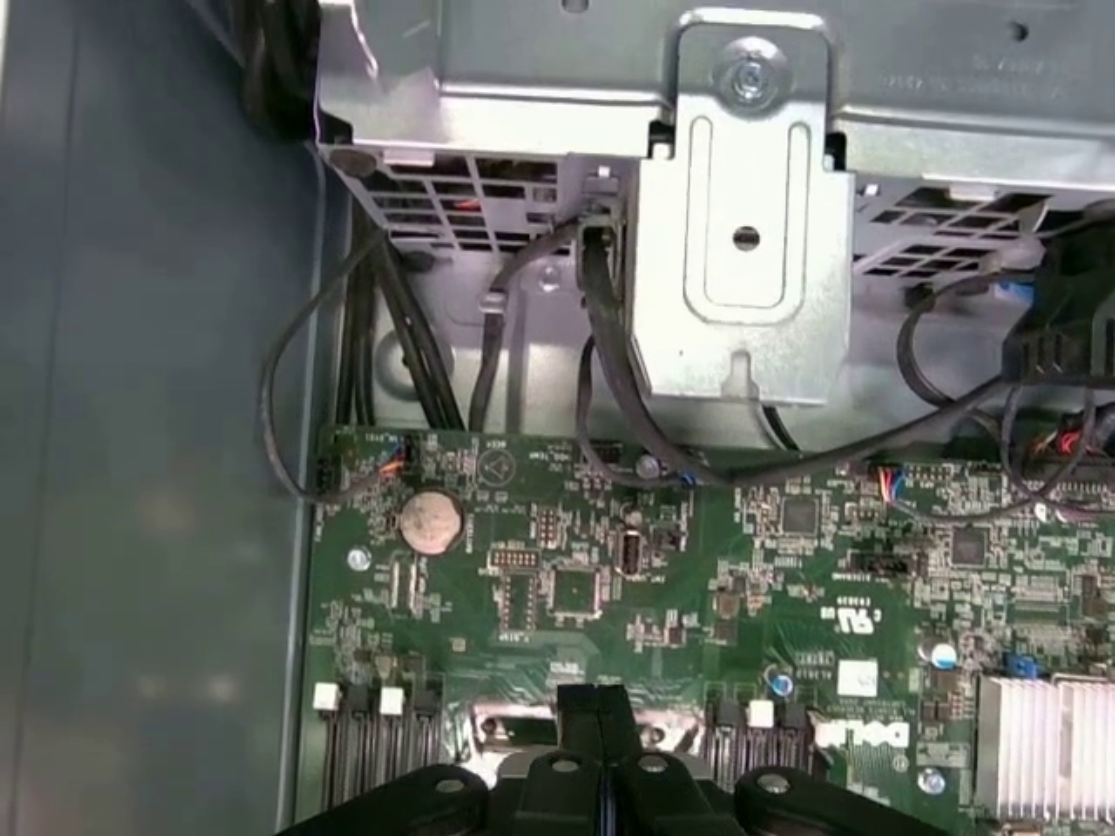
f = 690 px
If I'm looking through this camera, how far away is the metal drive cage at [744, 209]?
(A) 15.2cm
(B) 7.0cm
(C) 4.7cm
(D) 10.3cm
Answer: (A)
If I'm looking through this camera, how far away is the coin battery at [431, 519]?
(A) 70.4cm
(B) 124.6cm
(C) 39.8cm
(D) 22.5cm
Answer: (D)
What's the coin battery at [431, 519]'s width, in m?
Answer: 0.022m
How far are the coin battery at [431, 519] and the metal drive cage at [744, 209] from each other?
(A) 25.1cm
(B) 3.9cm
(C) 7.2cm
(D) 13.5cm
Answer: (D)
